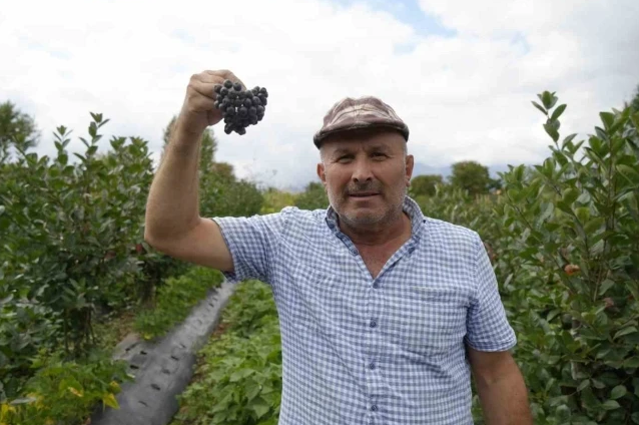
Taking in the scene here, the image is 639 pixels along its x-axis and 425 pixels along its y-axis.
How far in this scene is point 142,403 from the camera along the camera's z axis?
4.16 meters

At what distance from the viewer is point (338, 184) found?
1878 millimetres

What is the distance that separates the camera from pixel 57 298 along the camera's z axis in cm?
406

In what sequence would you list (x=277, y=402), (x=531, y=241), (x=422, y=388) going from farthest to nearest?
1. (x=277, y=402)
2. (x=531, y=241)
3. (x=422, y=388)

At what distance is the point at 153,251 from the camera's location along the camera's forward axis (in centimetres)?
611

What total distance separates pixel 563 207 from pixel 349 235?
0.78 m

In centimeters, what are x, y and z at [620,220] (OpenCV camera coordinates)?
(110, 3, 194)

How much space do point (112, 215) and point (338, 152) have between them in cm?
312

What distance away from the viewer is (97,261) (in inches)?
171

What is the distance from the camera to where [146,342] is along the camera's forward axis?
5.31 m

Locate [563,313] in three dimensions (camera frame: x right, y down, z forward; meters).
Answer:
(1.04, 0.43, 2.25)

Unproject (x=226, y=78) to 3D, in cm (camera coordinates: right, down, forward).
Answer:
(-30, -43, 169)

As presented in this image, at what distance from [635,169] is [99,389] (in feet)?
11.5

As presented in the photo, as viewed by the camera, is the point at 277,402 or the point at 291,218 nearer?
the point at 291,218

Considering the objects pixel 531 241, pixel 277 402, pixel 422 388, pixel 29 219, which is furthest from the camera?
pixel 29 219

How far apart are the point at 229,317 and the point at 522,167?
562 centimetres

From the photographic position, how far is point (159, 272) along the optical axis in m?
7.50

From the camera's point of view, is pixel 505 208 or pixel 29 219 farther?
pixel 29 219

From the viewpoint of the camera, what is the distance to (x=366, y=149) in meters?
1.86

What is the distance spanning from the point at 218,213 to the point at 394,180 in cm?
953

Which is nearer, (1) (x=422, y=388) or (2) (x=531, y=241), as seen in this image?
(1) (x=422, y=388)

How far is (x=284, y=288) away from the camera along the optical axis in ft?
6.46

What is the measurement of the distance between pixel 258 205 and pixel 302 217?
17.1 m
